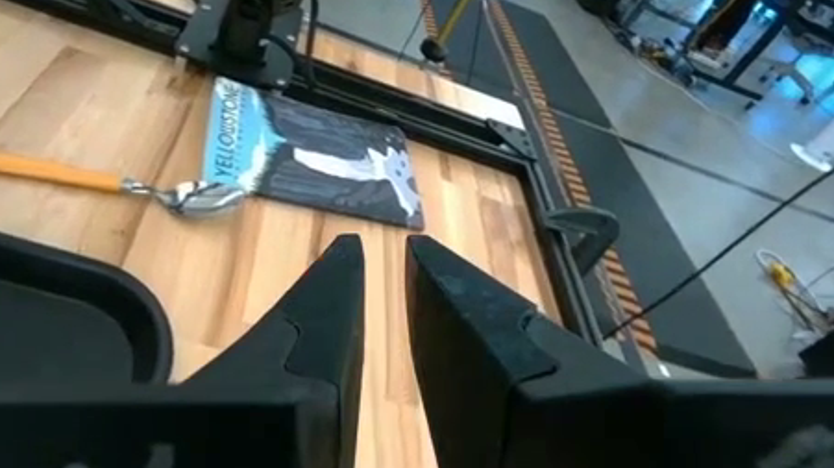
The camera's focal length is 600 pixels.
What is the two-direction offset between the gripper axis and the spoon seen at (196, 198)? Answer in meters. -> 0.123 m to the left / 0.151 m down
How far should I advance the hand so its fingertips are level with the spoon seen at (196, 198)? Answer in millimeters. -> 350 mm
